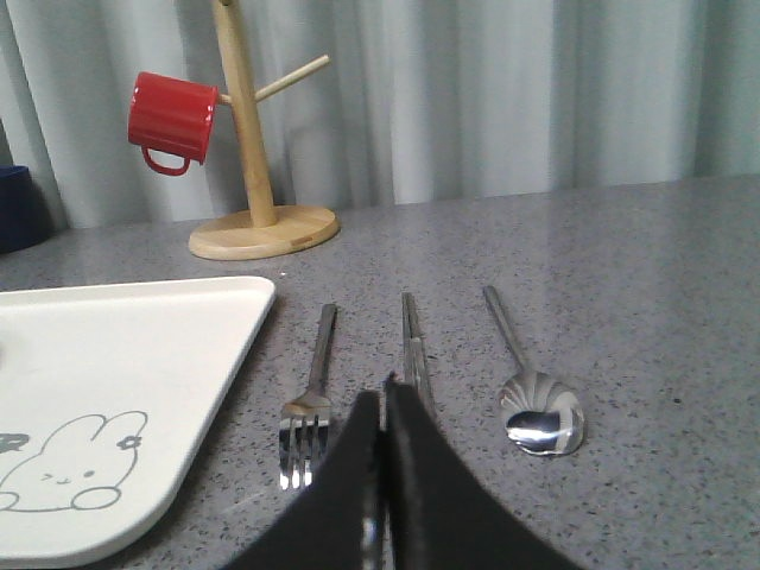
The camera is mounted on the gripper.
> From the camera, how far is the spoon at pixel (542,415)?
Its depth is about 270 mm.
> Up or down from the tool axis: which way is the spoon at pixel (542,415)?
You'd move down.
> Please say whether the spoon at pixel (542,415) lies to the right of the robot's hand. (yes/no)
yes
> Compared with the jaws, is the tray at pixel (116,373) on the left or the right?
The answer is left.
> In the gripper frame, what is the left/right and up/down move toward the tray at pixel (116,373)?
It's 160 mm to the left and 111 mm down.
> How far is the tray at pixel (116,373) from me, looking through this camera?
Roughly 354 mm from the viewpoint.
